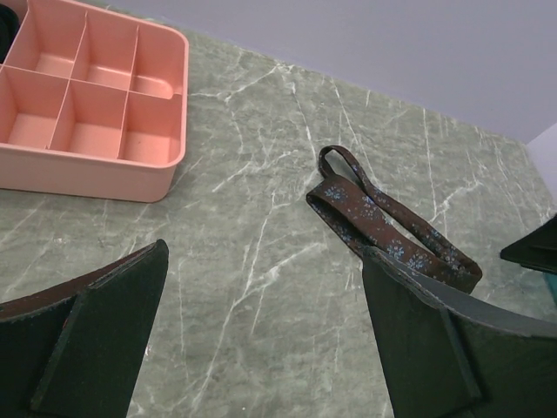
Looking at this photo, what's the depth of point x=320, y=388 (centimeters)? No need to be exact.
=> 36 cm
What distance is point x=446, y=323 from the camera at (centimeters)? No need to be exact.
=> 8 cm
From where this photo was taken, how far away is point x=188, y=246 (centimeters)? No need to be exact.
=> 39 cm
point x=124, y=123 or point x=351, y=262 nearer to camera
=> point x=124, y=123
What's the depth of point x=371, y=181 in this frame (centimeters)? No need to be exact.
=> 57 cm
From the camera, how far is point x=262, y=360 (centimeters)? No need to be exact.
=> 36 cm
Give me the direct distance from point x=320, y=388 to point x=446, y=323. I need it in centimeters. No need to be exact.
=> 33 cm
